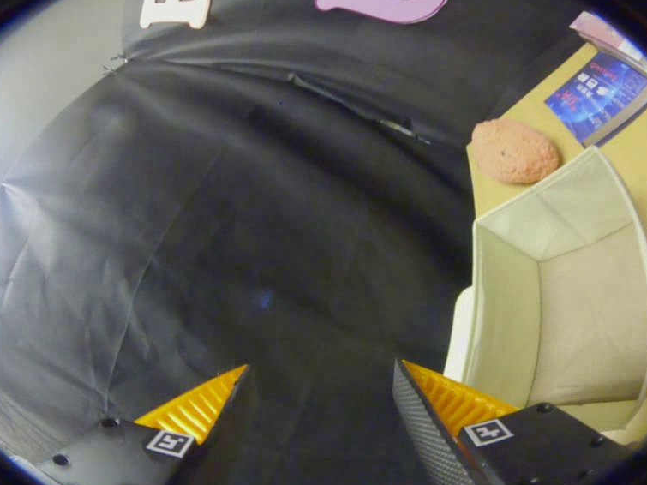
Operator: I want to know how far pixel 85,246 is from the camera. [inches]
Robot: 16.7 in from the camera.
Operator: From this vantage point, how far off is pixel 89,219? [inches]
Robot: Close to 17.3 in.
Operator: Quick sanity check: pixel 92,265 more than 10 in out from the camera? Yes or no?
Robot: Yes.
